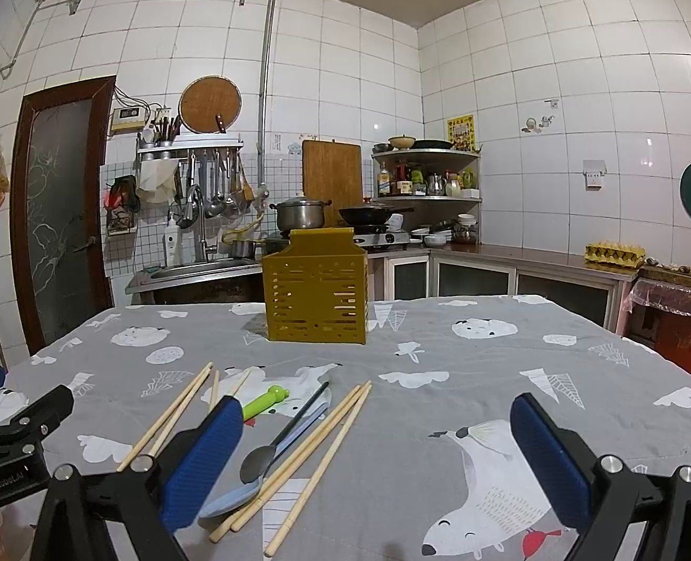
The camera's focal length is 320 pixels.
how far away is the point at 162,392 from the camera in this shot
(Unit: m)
Approximately 0.321 metres.

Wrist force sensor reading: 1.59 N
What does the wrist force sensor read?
1.59 N

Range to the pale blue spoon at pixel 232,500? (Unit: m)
Depth: 0.168 metres.

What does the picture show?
A gripper over a table with a grey patterned cloth, chopsticks, spoons and a yellow-brown slotted holder, in a white-tiled kitchen.

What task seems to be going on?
Probably tidying utensils into the holder

